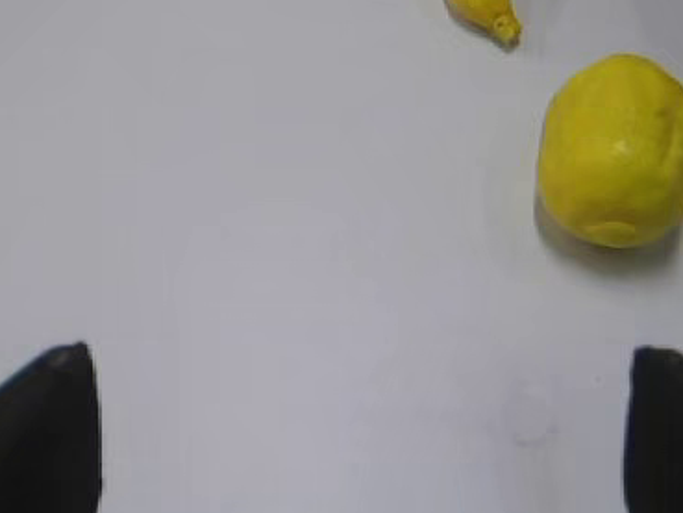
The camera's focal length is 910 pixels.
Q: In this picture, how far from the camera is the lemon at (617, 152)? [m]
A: 0.356 meters
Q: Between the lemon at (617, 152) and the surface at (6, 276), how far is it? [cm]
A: 26.9 centimeters
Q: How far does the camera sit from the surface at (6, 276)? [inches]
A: 16.2 inches
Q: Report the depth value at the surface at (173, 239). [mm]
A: 417 millimeters
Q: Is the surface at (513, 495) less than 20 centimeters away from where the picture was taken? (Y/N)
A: N
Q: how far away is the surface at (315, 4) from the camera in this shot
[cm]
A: 49.9 centimeters
